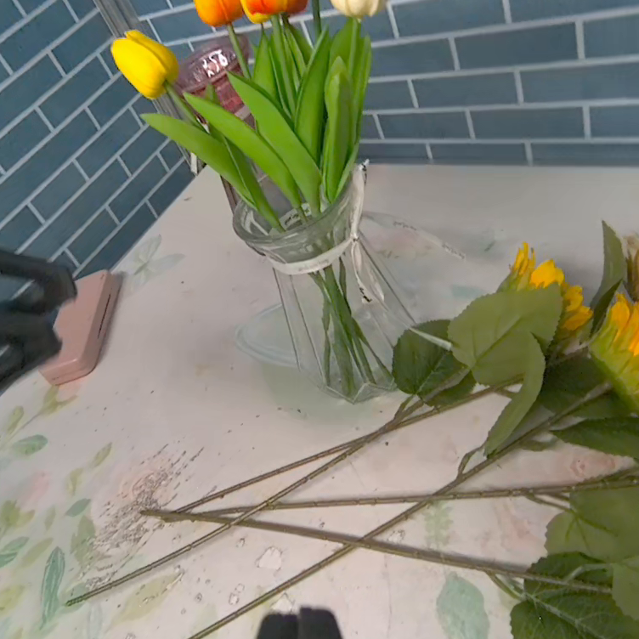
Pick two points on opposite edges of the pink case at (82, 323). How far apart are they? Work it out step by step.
True span ~ 15.2 cm
Endpoints: (64, 383), (98, 273)
Span in the image = sqrt((98 - 64)**2 + (383 - 273)**2) = 115 px
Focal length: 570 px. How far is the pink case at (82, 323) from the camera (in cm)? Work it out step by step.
Distance = focal length * true span / span in the image = 570 * 15.2 / 115 = 75.3 cm
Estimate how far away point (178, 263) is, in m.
0.77
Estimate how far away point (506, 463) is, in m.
0.42
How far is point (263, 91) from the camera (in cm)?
37.6
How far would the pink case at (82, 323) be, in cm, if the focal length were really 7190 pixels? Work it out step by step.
Distance = focal length * true span / span in the image = 7190 * 15.2 / 115 = 950.3 cm
